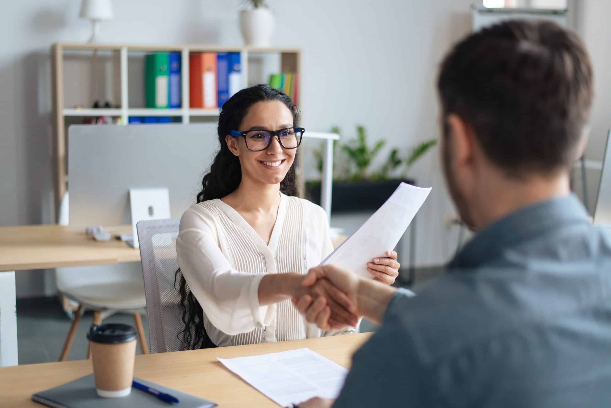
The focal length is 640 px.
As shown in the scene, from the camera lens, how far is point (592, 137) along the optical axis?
197 inches

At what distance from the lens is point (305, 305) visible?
1.25 m

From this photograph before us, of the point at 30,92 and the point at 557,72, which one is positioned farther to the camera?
the point at 30,92

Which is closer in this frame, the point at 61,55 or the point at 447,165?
the point at 447,165

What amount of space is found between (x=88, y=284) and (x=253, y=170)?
153cm

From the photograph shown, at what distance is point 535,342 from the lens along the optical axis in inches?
24.7

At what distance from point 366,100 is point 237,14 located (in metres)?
1.18

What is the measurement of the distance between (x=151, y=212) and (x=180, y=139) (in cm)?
31

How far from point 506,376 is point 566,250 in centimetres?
16

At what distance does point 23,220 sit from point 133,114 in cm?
104

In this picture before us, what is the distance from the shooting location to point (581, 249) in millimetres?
688

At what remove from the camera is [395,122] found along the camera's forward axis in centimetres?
504

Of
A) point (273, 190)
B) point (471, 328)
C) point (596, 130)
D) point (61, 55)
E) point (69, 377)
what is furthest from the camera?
point (596, 130)

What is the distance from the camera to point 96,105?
13.4 feet

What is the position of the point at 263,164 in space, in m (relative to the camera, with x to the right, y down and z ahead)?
(-0.12, -0.11, 1.79)

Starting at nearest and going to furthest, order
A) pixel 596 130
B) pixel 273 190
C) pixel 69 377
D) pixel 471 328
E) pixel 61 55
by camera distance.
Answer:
pixel 471 328
pixel 69 377
pixel 273 190
pixel 61 55
pixel 596 130

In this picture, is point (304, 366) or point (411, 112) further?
point (411, 112)

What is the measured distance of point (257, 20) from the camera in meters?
4.21

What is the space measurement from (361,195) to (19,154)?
235 cm

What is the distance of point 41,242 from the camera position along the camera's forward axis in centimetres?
261

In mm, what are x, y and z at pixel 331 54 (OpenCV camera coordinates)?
(193, -1127, 4809)

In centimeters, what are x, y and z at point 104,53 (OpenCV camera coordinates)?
(-134, -100, 426)

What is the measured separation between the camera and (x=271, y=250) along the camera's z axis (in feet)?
5.74
